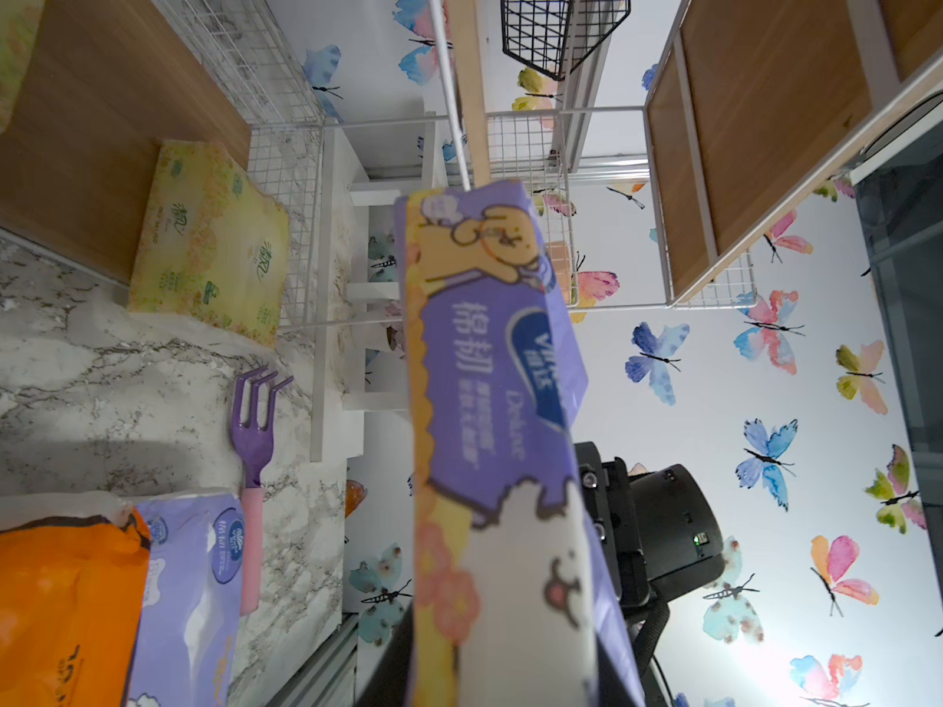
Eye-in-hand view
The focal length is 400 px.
the lavender tissue pack @ (491, 368) depth ... 0.067m
TCP line-up move for the lavender tissue pack @ (491, 368) ... 0.000m left and 0.057m up
